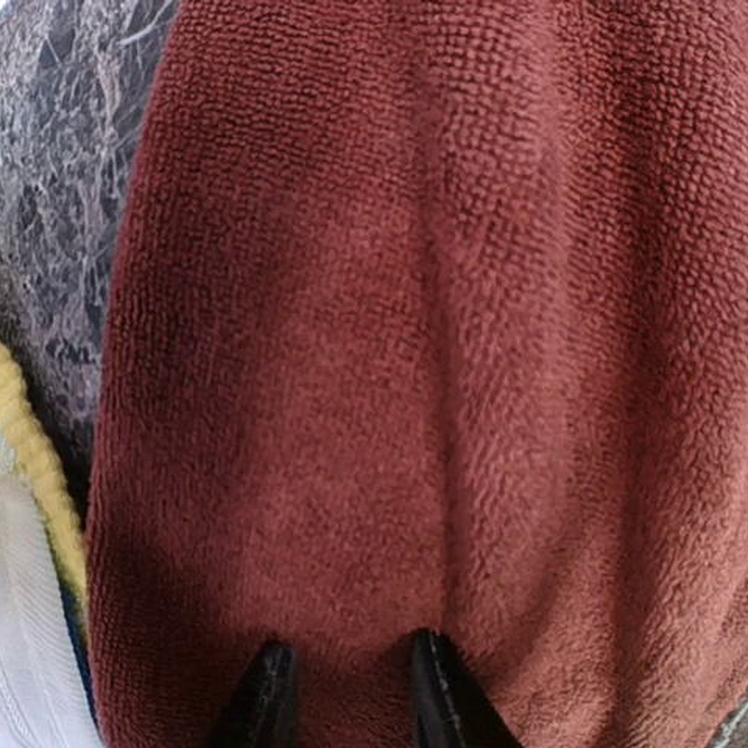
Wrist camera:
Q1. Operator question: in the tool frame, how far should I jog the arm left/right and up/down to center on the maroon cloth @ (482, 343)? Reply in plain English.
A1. The alignment correction needed for the maroon cloth @ (482, 343) in gripper coordinates is 0.7 inches to the right and 2.4 inches up.

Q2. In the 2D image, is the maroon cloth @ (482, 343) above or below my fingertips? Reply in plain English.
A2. The maroon cloth @ (482, 343) appears above the fingertips in the 2D image.

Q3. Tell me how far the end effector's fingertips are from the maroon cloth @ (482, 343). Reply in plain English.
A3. The gap from the gripper tips to the maroon cloth @ (482, 343) is around 2.5 inches.

